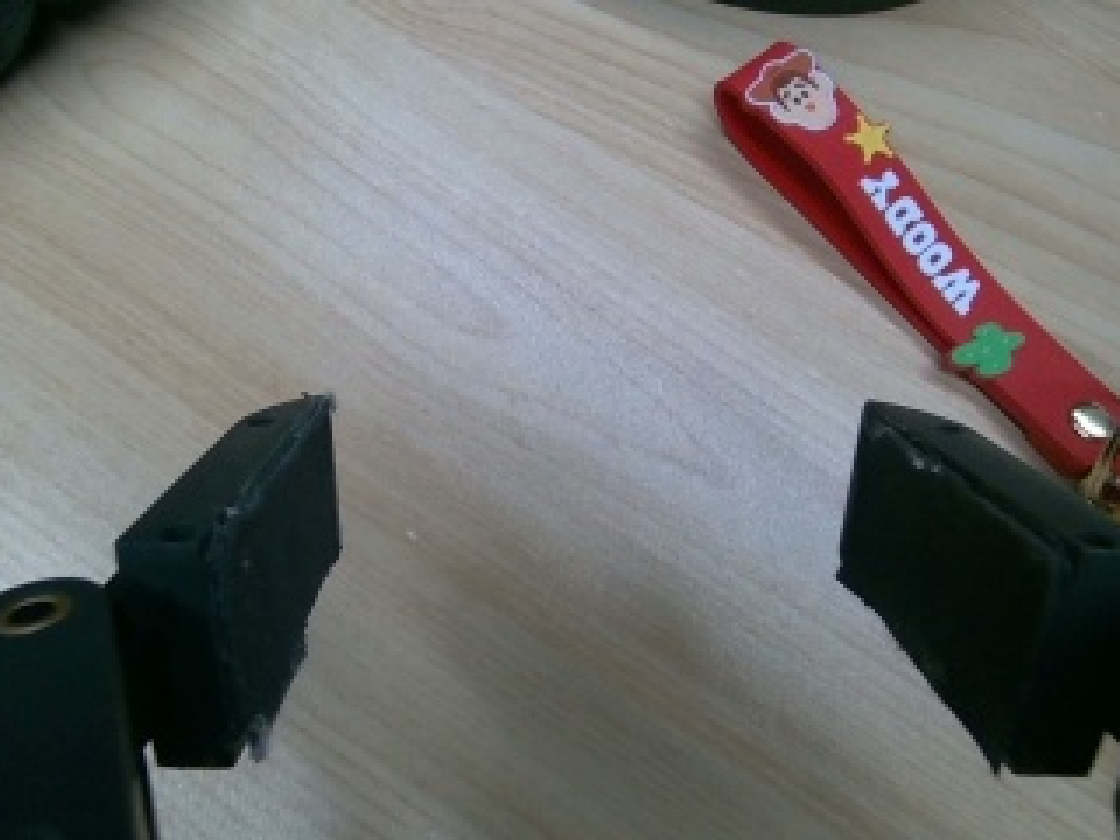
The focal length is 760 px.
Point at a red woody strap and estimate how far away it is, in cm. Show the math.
Position in the image: (820, 148)
Edges: (743, 66), (1079, 408)
Apparent span = √((1079 - 743)² + (408 - 66)²) = 479 px
True span ≈ 9.1 cm
Depth = focal length · true span / apparent span = 760 · 9.1 / 479 = 14.4 cm
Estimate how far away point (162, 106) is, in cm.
15.5
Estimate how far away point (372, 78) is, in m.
0.161
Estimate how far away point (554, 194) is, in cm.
15.5
